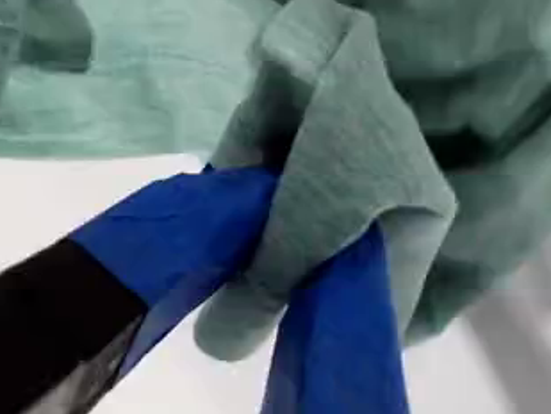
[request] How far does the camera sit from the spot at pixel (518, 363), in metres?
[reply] 0.215 m from the camera.
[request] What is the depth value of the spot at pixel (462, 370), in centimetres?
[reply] Depth: 22.5 cm.
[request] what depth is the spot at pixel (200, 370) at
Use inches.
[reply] 11.1 in.
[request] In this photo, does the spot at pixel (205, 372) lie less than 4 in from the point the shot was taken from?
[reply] No.
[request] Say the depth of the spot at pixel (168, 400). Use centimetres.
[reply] Approximately 29.3 cm.
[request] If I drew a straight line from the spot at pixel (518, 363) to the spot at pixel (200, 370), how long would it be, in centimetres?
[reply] They're about 10.8 cm apart.
